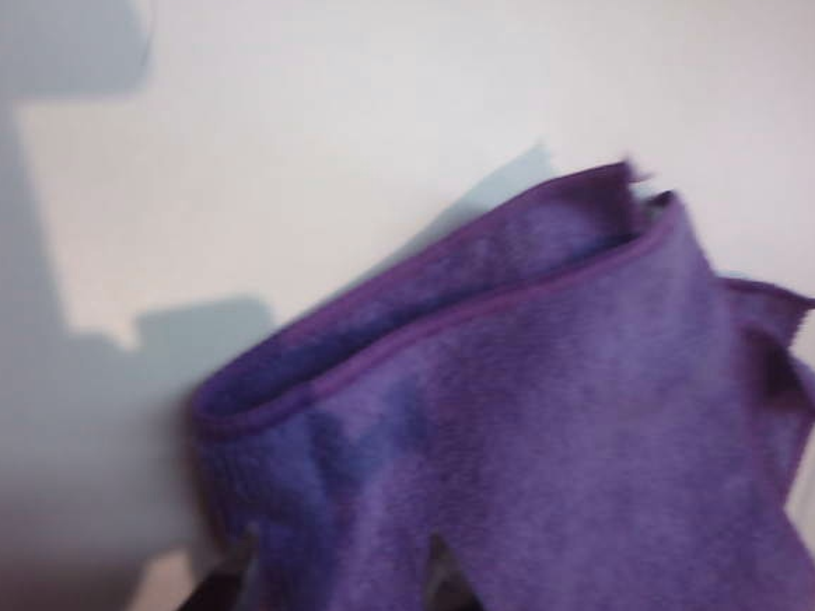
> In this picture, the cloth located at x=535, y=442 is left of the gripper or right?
right
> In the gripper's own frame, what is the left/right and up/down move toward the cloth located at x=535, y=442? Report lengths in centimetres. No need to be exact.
right: 4, down: 3
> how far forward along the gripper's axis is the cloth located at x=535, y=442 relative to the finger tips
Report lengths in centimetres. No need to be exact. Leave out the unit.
6
